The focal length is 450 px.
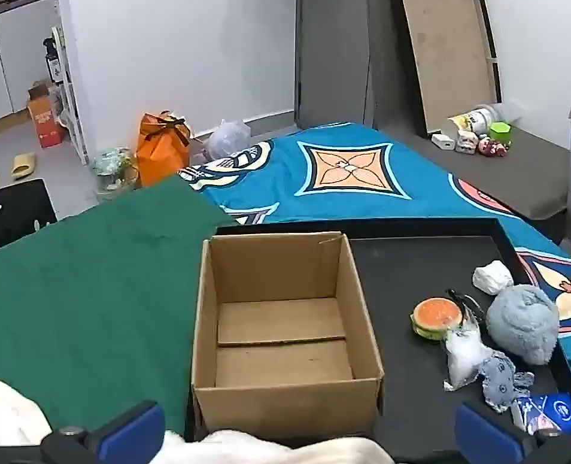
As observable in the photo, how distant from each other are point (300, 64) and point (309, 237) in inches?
63.53

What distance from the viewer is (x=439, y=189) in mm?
738

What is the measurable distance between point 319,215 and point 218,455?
1.466 feet

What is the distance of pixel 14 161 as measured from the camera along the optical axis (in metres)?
1.807

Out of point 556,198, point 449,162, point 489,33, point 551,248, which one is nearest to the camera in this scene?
point 551,248

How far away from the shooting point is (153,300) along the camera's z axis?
559mm

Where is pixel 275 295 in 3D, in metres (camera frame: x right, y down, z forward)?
(-0.012, 0.074, 0.518)

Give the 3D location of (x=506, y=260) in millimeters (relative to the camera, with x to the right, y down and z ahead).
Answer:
(313, 33, 579)

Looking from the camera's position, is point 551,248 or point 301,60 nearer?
point 551,248

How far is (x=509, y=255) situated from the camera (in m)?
0.567

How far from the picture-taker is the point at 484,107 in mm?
1008

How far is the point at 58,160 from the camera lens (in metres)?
1.880

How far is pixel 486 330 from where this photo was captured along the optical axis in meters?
0.490

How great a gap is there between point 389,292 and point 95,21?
1437mm

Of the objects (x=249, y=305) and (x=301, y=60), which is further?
(x=301, y=60)

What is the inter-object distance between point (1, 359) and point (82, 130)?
56.24 inches

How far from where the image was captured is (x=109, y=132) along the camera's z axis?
162.1 cm

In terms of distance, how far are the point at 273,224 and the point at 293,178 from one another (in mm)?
188

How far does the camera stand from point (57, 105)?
1928mm

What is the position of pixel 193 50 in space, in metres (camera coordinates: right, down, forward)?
(-0.362, -0.721, 1.629)

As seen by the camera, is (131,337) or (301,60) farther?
(301,60)

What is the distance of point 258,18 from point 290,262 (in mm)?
1520

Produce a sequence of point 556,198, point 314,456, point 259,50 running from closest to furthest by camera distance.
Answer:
point 314,456 → point 556,198 → point 259,50
